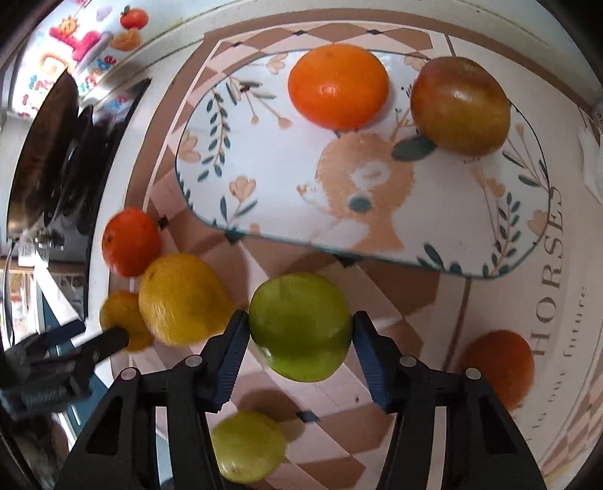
[request] Is the measured width of the green apple seen at <300, 325> above 7 centimetres? Format: JSON
[reply] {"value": false}
[request] To end up at the red-brown apple seen at <459, 105>, should the green apple seen at <300, 325> be nudged left or right? Format: JSON
[reply] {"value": "right"}
[request] From the camera's view, does the red-brown apple seen at <459, 105> sit to the right or to the left of the oval patterned plate seen at <264, 181>? Format: JSON
[reply] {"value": "right"}
[request] To get the red-brown apple seen at <459, 105> to the green apple seen at <300, 325>, which way does it have to go in the frame: down or up? Format: JSON
[reply] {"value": "down"}
[request] Against the oval patterned plate seen at <264, 181>, is the red-brown apple seen at <459, 105> nearer to or farther from the camera? Reply closer or farther. Format: JSON
[reply] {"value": "closer"}
[request] Destination is the green apple seen at <300, 325>. Moving the oval patterned plate seen at <264, 181> there: closer to the camera or farther from the camera? Format: JSON
[reply] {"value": "closer"}
[request] Which way in the image, up or down, should the robot move the oval patterned plate seen at <264, 181> to put it at the green apple seen at <300, 325>? Format: JSON
[reply] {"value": "down"}
